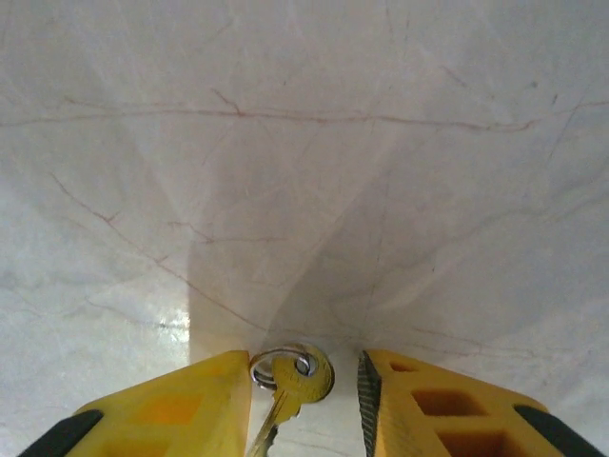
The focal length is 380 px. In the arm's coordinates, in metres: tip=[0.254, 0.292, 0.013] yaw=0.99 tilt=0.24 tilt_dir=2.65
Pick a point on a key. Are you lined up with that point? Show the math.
Key: pixel (299, 387)
Going straight down, the gripper lands at: (306, 370)
Error right in the image ~ -0.002 m
Error up in the image ~ -0.005 m
Image right, in the arm's axes = (cos(yaw), sin(yaw)) = (cos(0.99), sin(0.99)) = (0.549, 0.836)
Image up, in the arm's axes = (-sin(yaw), cos(yaw)) = (-0.836, 0.549)
Move = error right * image right + error up * image up = -0.002 * (0.549, 0.836) + (-0.005) * (-0.836, 0.549) = (0.003, -0.004) m
New position = tip + move = (0.254, 0.292) + (0.003, -0.004) = (0.257, 0.288) m
Distance to move = sqrt(0.003**2 + (-0.004)**2) = 0.005 m
Lined up (within 0.02 m)? 0.005 < 0.02, so yes
